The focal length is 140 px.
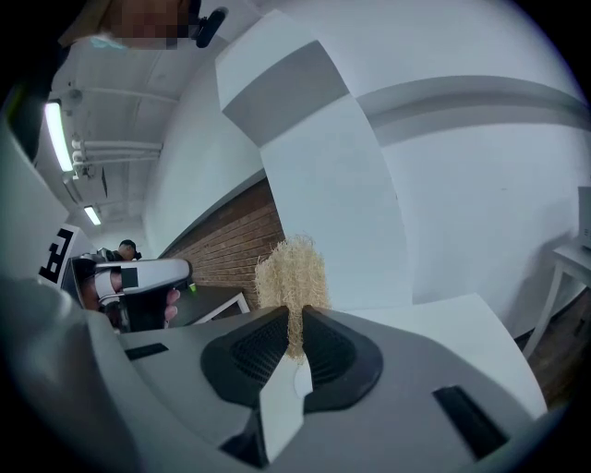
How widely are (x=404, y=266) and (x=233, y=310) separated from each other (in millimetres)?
1325

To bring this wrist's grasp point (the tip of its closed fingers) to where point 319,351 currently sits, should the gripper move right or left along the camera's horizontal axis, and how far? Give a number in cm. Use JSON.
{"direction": "right", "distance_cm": 2.2}

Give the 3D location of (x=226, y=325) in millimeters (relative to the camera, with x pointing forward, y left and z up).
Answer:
(66, 40, -51)

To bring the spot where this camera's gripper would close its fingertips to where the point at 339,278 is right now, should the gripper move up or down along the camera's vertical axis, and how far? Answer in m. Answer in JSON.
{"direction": "down", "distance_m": 0.097}

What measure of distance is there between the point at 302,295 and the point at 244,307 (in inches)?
46.29

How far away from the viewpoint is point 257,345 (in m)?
0.066

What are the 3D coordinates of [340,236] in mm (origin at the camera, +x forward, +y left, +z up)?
(437, -139, -4)

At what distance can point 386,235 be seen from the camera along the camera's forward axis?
365 millimetres

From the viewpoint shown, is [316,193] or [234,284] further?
[234,284]

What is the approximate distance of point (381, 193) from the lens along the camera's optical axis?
351 mm

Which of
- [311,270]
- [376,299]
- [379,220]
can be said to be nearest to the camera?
[311,270]

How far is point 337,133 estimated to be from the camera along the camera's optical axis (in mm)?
369

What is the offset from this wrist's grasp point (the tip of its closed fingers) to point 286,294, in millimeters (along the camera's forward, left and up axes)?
(1, 1, 6)

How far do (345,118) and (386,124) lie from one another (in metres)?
0.243

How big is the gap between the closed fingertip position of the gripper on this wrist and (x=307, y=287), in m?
0.019

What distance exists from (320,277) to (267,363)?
0.076m

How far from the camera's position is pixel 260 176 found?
68.5 cm

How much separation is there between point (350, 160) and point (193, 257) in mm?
1900

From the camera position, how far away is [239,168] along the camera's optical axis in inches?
25.98

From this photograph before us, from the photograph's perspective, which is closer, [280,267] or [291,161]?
[280,267]

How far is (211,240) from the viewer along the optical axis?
46.75 inches

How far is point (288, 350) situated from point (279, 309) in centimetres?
4.3

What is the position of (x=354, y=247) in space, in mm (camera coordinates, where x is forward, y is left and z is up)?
(420, -180, -36)

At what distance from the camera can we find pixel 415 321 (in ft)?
0.957

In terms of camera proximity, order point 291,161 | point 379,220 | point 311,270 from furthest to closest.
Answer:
1. point 291,161
2. point 379,220
3. point 311,270

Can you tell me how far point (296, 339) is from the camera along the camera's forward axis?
3.95 inches

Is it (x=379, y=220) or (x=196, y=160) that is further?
(x=196, y=160)
